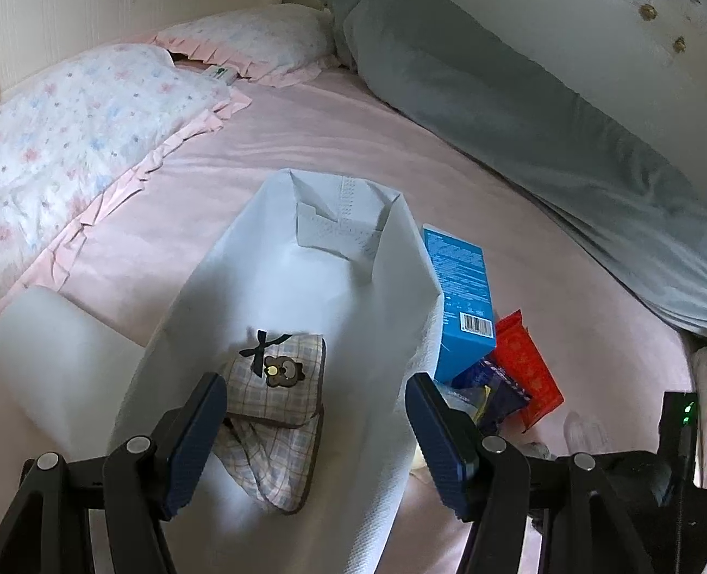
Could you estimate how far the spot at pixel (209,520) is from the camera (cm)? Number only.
16.4
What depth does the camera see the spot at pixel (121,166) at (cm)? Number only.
30.9
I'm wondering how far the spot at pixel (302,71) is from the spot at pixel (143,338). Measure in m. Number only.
0.666
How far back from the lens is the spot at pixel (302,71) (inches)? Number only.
25.0
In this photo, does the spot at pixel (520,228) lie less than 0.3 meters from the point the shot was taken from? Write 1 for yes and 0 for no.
0
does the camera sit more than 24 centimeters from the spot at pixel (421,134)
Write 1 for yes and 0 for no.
1
